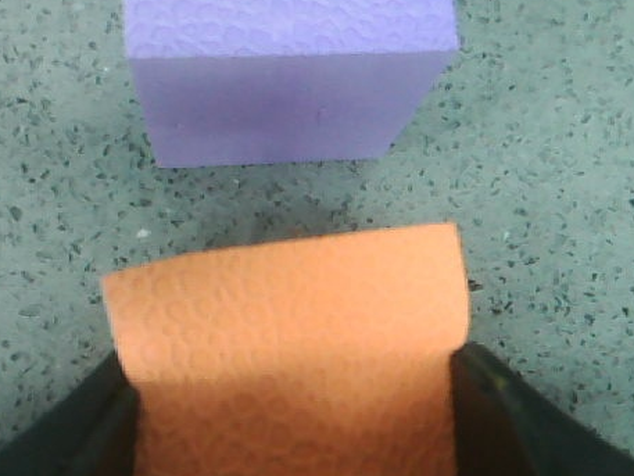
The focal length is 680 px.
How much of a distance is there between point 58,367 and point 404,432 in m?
0.090

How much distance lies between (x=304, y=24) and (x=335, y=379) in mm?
62

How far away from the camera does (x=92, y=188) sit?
16.9cm

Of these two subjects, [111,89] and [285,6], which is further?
[111,89]

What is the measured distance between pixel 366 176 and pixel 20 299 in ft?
0.299

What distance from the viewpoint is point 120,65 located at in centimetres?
17.7

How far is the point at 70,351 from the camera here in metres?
0.160

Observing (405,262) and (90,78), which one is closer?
(405,262)

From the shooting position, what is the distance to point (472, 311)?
0.576ft

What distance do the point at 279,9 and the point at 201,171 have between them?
2.42 inches

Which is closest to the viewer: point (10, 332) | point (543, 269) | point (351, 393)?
point (351, 393)

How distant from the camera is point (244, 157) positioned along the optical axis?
0.169 meters

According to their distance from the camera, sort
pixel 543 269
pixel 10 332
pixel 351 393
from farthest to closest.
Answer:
pixel 543 269, pixel 10 332, pixel 351 393

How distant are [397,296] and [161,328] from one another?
0.038m

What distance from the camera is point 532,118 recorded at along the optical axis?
190mm

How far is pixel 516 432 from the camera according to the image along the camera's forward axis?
0.292 ft

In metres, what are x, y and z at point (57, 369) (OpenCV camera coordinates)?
(-0.061, 0.031, 0.158)

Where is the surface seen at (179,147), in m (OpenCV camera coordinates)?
(-0.032, -0.021, 0.159)

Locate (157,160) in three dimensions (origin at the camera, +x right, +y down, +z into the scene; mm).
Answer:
(-39, -19, 166)

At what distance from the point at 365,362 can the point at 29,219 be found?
0.099m

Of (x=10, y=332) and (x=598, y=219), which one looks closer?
(x=10, y=332)

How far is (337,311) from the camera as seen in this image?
0.109 metres

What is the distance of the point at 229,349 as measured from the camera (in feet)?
0.346
